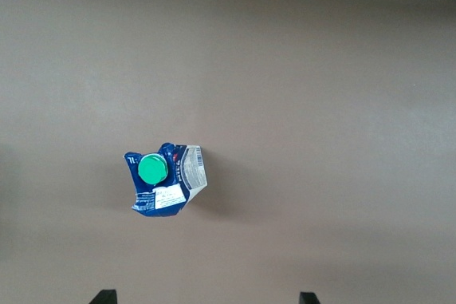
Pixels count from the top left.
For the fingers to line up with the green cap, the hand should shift 7 cm left.
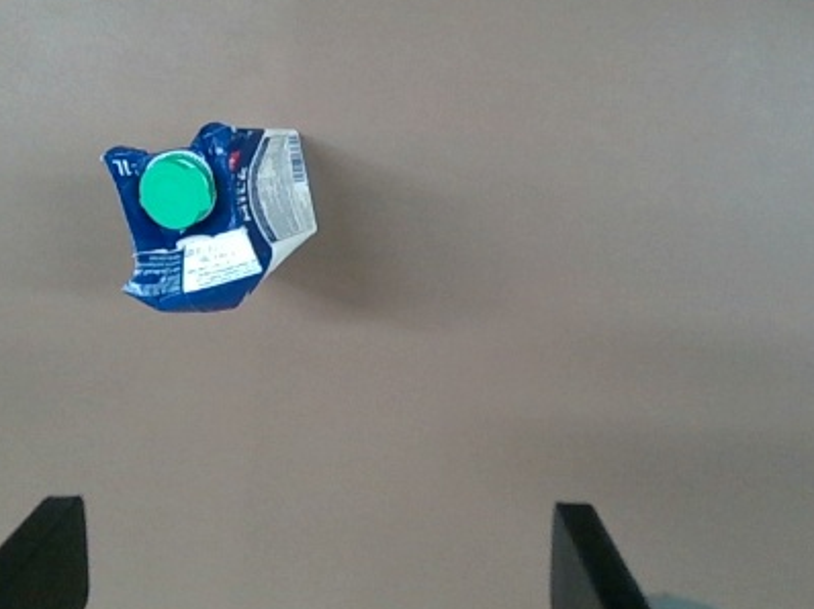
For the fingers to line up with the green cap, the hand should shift 7 cm left.
